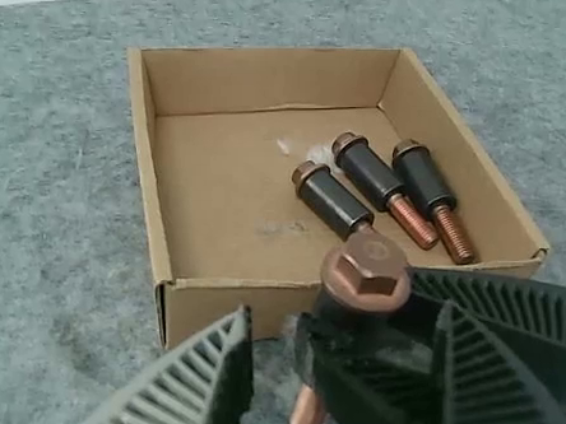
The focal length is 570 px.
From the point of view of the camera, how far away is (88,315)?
0.660 ft

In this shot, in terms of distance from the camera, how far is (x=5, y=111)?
0.27 metres

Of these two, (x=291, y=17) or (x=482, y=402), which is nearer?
(x=482, y=402)

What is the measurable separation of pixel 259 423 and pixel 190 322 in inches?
1.52

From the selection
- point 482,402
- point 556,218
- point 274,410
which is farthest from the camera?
point 556,218

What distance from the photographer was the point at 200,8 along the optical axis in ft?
1.29

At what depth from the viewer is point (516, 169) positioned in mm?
304

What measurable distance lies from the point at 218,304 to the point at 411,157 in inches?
4.98

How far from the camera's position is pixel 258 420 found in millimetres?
180

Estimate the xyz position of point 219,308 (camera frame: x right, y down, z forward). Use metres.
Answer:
(-0.020, 0.030, 0.181)

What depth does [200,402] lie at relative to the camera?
95 millimetres

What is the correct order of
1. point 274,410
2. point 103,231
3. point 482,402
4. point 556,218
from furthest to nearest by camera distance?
point 556,218
point 103,231
point 274,410
point 482,402

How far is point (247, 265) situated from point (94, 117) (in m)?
0.11

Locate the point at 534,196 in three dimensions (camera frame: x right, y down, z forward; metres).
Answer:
(0.130, -0.008, 0.292)

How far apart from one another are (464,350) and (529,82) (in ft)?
1.02

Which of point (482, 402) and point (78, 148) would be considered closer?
point (482, 402)

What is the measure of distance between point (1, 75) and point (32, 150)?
62 millimetres

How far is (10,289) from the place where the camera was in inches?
8.10

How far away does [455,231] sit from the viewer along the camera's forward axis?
239 millimetres

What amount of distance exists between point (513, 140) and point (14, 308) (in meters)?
0.26

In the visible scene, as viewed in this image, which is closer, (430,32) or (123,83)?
(123,83)

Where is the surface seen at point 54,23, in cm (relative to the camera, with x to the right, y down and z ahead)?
(-12.8, -10.5, 33.5)

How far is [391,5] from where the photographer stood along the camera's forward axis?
416mm
